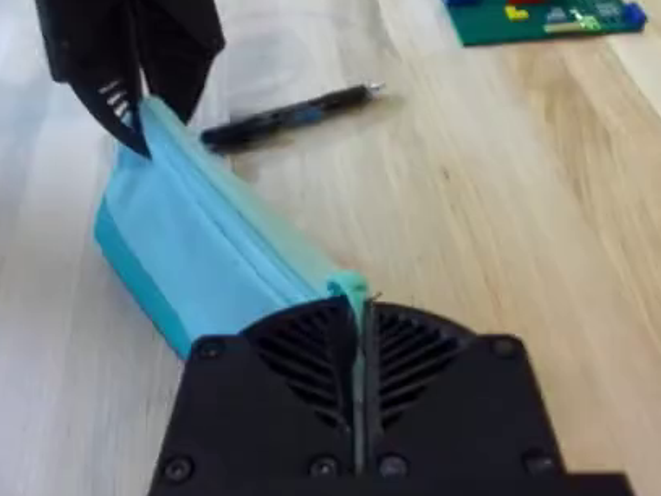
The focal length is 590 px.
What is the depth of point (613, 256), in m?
0.36
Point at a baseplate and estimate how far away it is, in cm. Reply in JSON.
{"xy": [485, 26], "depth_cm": 51.1}
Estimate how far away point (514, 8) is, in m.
0.53
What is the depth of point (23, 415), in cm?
30.1
